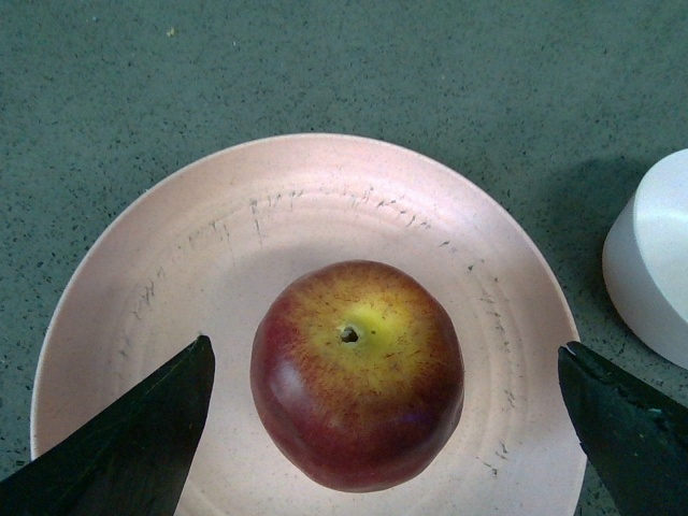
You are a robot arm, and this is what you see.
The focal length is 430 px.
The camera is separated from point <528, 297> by 20.3 cm.
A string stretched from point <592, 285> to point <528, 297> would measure 5.4 cm.
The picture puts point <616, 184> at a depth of 26.1 cm.
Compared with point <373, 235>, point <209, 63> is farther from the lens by 5.8 cm.
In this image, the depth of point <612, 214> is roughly 25.1 cm.
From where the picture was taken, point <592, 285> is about 23.0 cm away.
